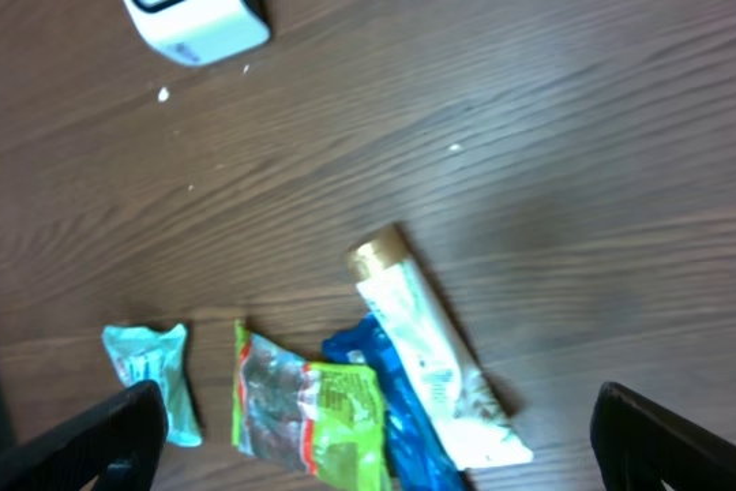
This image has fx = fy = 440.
Q: If a vertical line through the gripper splits the frame and I delete the piece holding the packet @ x=145, y=352, is it the right or left piece that gets deleted?
A. right
B. left
A: B
Q: For 'the gripper does not have the packet @ x=145, y=352 on its ___ side' to be inaccurate in the camera view, which word goes in the blank, left or right?
A. left
B. right
A: A
